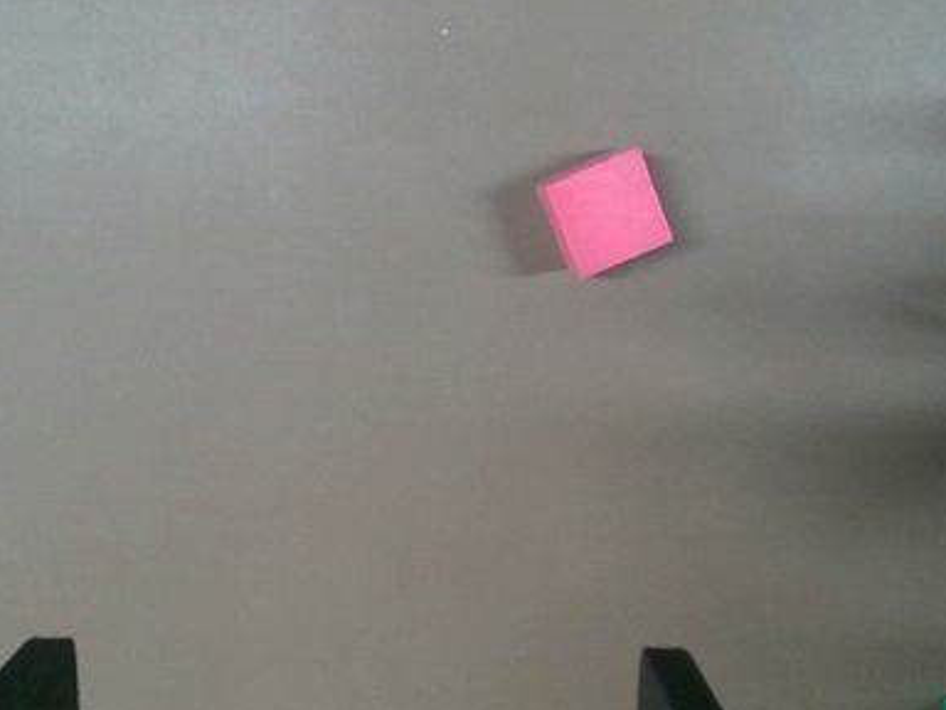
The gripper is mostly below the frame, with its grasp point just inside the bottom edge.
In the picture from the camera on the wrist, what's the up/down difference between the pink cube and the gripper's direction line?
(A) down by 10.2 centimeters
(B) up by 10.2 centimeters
(B)
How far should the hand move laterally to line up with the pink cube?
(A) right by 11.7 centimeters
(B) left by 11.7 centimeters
(A)
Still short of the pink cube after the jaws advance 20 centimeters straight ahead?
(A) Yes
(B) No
(A)
